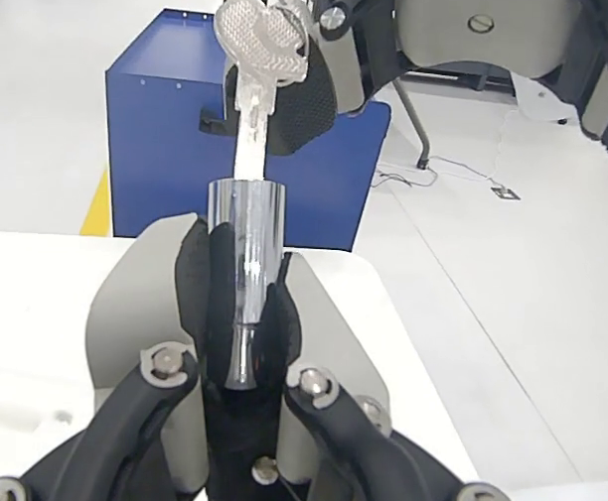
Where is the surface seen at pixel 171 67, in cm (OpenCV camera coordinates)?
(-19.7, -27.3, 69.4)

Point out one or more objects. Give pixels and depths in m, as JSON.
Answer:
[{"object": "key", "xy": [260, 38], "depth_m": 0.129}, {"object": "lock", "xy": [247, 228], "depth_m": 0.116}]

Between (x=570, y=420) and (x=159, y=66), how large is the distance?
1.452m

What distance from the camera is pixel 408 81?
4446mm

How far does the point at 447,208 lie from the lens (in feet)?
7.900

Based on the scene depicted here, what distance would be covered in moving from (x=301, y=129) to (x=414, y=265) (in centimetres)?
179.3

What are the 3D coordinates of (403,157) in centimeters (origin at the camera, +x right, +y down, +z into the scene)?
(57.8, -54.4, 288.0)

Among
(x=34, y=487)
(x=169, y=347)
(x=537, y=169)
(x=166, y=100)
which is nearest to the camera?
(x=34, y=487)

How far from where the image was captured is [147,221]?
2.456ft

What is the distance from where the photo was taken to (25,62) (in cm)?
316.0

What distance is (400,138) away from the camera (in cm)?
313.3

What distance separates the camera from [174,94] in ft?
2.131

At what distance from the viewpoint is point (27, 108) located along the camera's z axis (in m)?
2.498

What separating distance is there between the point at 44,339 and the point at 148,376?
1.591 feet

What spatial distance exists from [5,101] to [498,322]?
272.9 centimetres

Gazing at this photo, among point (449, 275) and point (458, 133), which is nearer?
point (449, 275)

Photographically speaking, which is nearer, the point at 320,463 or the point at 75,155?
the point at 320,463

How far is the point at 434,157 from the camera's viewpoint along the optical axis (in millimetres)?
2963
